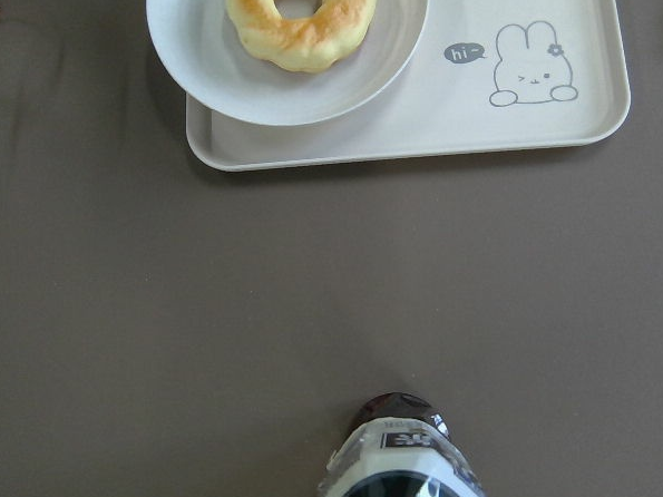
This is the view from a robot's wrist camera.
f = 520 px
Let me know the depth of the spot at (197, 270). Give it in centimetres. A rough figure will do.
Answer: around 37 centimetres
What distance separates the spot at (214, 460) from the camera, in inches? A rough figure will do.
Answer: around 14 inches
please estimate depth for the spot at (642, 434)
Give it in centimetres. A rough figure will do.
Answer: around 32 centimetres
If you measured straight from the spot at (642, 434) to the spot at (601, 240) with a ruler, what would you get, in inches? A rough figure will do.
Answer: around 5 inches
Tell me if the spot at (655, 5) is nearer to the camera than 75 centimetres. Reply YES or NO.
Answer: YES
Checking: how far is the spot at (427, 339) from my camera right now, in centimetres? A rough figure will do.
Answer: around 34 centimetres
